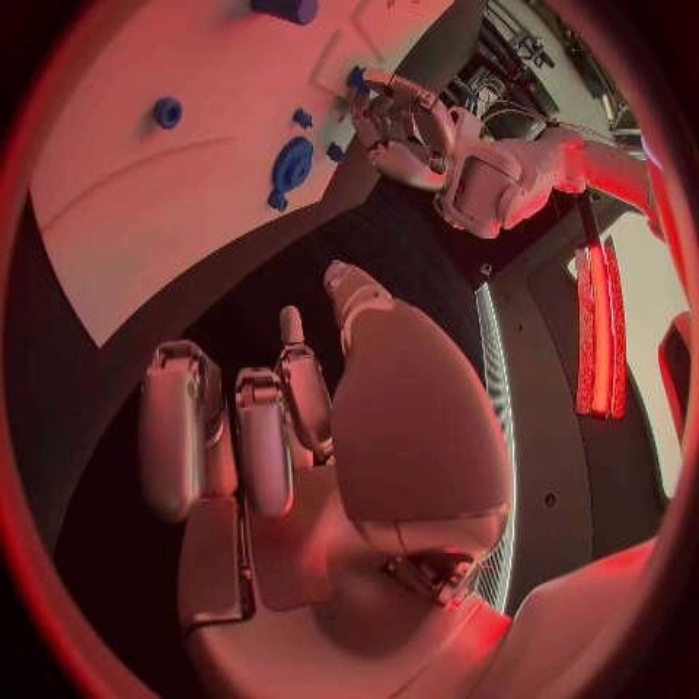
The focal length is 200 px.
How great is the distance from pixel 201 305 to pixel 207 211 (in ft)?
0.445

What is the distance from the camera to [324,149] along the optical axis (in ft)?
0.737

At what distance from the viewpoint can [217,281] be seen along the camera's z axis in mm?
242

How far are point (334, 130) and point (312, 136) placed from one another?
0.156 feet

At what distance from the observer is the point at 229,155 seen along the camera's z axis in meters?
0.114

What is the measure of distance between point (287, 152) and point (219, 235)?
104 millimetres

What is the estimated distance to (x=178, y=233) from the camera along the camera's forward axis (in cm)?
12.0

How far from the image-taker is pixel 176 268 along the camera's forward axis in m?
0.144

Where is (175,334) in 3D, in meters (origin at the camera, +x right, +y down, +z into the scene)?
(-0.228, -0.016, 0.205)

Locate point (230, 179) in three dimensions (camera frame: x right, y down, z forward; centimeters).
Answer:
(-10.5, -12.5, 13.6)

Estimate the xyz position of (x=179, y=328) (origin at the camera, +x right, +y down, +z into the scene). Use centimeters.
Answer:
(-22.3, -2.3, 20.9)

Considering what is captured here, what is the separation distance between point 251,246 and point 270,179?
10.7 centimetres

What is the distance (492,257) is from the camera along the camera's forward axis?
88.65 inches

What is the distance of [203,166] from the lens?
10.0cm

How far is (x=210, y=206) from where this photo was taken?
136mm

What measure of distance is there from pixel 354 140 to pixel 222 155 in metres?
0.270

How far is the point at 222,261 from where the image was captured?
223 mm

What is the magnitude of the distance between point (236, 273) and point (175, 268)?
0.141 metres
